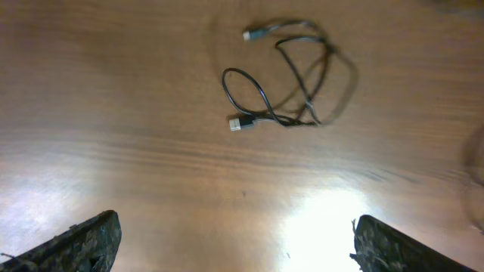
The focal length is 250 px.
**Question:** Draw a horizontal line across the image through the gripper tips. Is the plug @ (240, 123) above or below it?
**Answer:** The plug @ (240, 123) appears above the gripper tips in the image.

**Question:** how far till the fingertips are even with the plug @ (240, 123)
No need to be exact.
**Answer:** 8 in in the pointing direction.

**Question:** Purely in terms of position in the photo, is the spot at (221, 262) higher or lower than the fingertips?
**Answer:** The spot at (221, 262) is lower in the photo.

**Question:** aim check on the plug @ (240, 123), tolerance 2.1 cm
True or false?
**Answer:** False

